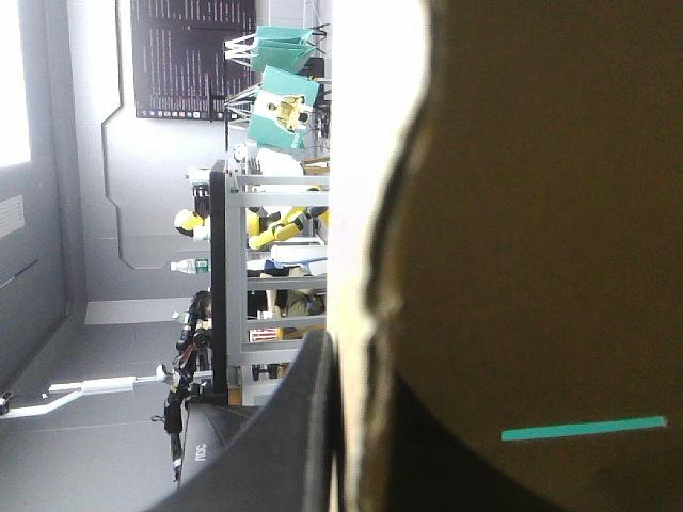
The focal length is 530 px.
- Where along the depth axis is pixel (100, 98), counting from the camera? Measure in centimetres. A rough figure will do.
= 505
- Tell me the distance from the camera to pixel (85, 482). Measure in centimetres. A rough figure will do.
= 341
- Camera-to-pixel (241, 293) range? Measure in centimetres. A rough figure will do.
= 183
- Out of pixel (83, 57) and pixel (47, 450), which is closer in?
= pixel (47, 450)
